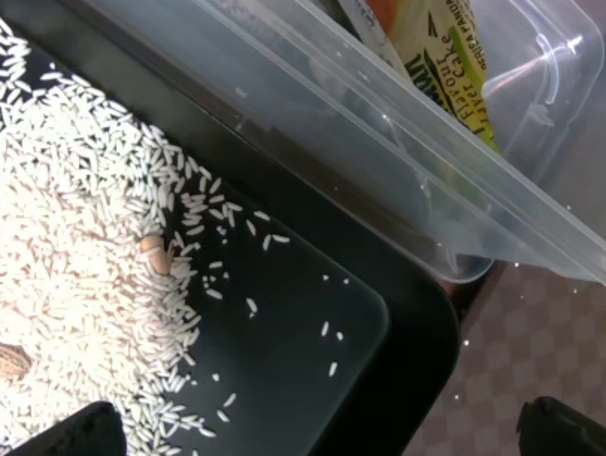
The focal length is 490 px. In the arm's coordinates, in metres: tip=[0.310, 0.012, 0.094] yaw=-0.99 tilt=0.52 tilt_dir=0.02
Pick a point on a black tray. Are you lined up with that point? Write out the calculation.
Black tray: pixel (320, 431)
Where the gripper would land: (241, 333)
Gap right in the picture ≈ 0.033 m
Gap up in the picture ≈ -0.042 m
Picture right, in the arm's axes = (cos(yaw), sin(yaw)) = (cos(-0.99), sin(-0.99)) = (0.549, -0.836)
Picture up, in the arm's axes = (-sin(yaw), cos(yaw)) = (0.836, 0.549)
Move = gap right × picture right + gap up × picture up = 0.033 × (0.549, -0.836) + (-0.042) × (0.836, 0.549) = (-0.017, -0.051) m
Target = tip + move = (0.310, 0.012) + (-0.017, -0.051) = (0.293, -0.039) m
Length of the move = √((-0.017)² + (-0.051)²) = 0.054 m
Lined up (within 0.02 m)? 0.054 ≥ 0.02, so no
